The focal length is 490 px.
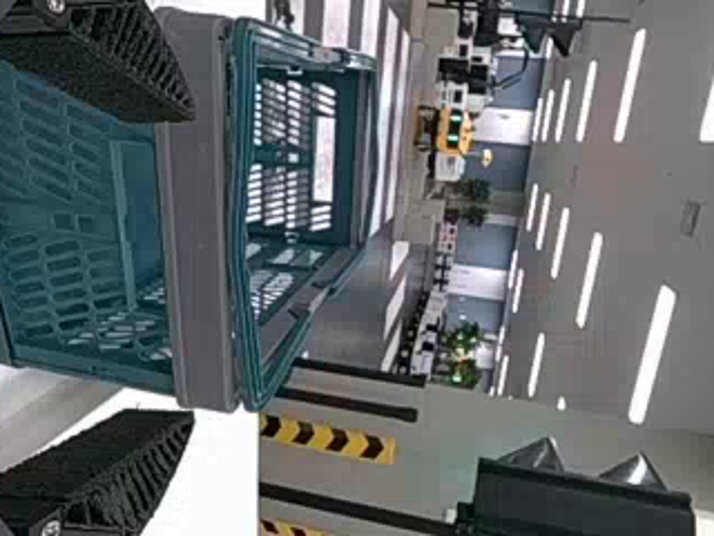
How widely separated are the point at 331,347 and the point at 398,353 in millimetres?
5114

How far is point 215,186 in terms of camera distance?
22.0 cm

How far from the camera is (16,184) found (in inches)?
10.06

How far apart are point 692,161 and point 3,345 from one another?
451.8cm

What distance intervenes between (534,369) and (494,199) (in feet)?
14.418

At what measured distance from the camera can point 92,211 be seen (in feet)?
0.820

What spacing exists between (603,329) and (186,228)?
229.83 inches

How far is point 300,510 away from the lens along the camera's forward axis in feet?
8.810

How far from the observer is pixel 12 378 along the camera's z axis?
311 mm

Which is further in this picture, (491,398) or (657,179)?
(657,179)

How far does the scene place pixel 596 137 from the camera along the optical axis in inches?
267.27

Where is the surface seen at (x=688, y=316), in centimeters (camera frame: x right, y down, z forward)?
(241.9, 35.2, 341.0)

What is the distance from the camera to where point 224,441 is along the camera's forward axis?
61.9 cm

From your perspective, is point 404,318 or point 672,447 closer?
point 672,447

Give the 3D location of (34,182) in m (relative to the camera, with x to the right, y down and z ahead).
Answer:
(-0.164, -0.044, 0.252)

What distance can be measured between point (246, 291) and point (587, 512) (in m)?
1.798

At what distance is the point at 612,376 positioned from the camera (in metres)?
4.758

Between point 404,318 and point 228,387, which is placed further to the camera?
point 404,318

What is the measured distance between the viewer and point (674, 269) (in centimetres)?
373.0

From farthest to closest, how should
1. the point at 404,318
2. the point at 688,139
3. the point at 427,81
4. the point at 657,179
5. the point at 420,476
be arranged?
1. the point at 404,318
2. the point at 427,81
3. the point at 657,179
4. the point at 688,139
5. the point at 420,476

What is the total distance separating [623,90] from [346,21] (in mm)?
4254

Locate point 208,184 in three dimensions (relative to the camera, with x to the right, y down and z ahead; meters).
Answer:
(-0.067, -0.038, 0.221)

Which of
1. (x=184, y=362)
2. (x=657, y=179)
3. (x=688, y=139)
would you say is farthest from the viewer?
(x=657, y=179)
